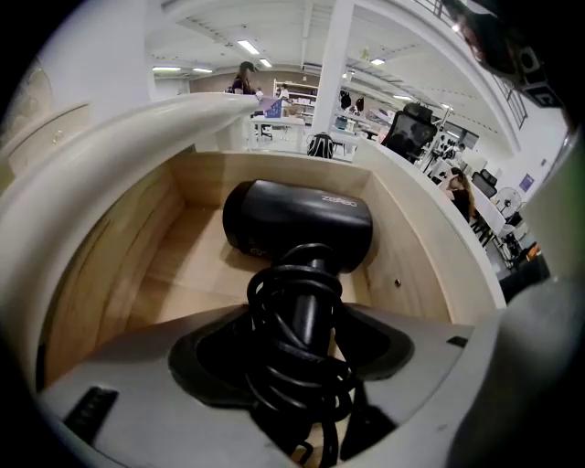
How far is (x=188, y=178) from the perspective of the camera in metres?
0.152

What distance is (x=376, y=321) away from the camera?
71 millimetres

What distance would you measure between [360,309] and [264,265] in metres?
0.097

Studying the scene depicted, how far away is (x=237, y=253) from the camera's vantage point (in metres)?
0.144

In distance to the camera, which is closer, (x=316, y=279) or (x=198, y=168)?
(x=316, y=279)

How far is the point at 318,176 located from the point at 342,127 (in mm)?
3181

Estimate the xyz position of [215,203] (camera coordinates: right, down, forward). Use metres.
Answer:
(-0.111, -0.046, 0.179)

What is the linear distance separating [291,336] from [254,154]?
172 mm

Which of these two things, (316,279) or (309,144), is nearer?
(316,279)

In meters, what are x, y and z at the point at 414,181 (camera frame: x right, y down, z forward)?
(0.102, -0.045, 0.089)

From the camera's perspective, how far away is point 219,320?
74 mm

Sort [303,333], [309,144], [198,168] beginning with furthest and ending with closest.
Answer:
1. [309,144]
2. [198,168]
3. [303,333]

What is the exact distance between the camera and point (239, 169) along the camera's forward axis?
146 mm

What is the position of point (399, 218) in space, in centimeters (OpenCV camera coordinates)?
(9.3, -1.5, 10.1)

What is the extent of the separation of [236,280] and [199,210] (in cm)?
12.6

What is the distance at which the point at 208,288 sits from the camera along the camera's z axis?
0.383ft

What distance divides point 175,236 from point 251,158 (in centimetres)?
13.7

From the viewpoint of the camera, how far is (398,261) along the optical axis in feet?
0.321

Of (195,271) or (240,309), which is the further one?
(195,271)

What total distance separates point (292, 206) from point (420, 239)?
3.93 inches

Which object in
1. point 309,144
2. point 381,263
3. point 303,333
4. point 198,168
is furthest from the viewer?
point 309,144

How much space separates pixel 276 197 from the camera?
0.115m

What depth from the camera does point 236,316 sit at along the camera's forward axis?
0.085 m
